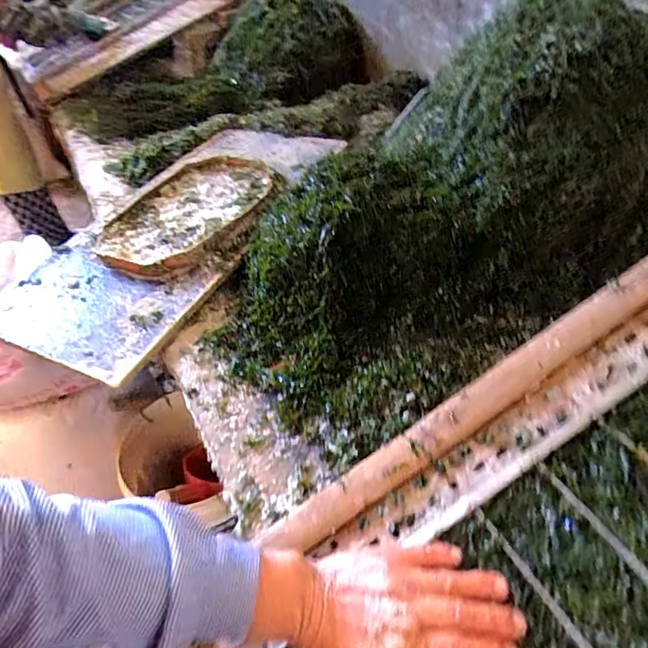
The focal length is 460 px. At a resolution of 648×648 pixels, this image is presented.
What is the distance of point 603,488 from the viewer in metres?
0.357

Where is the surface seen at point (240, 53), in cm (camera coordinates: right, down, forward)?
(-29.1, -94.1, 160.7)

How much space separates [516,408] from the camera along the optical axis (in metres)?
0.433

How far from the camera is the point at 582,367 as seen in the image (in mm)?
438

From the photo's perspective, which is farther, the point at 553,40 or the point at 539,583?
the point at 553,40

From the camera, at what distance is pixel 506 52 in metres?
0.740

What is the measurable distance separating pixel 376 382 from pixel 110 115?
1.393 meters

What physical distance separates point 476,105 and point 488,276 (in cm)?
29.3

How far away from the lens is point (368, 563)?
34.3 cm

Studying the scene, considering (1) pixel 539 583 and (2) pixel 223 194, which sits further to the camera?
(2) pixel 223 194

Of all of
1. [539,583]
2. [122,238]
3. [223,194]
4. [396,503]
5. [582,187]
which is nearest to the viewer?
[539,583]

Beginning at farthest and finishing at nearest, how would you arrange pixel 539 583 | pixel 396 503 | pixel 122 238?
pixel 122 238, pixel 396 503, pixel 539 583

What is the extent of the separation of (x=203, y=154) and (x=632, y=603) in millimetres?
1055

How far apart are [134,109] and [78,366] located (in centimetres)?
112.6

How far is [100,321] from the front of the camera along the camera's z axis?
2.273 feet

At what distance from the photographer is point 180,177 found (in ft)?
3.144

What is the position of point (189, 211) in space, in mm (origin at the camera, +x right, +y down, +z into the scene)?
(-255, -213, 876)

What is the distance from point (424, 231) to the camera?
2.243ft

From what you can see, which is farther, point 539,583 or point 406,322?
point 406,322

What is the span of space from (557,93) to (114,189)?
35.14 inches

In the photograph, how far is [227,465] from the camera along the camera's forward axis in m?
0.518

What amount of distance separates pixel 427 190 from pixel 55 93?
59.86 inches

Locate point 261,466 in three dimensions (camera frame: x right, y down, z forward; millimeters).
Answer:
(-69, 157, 510)
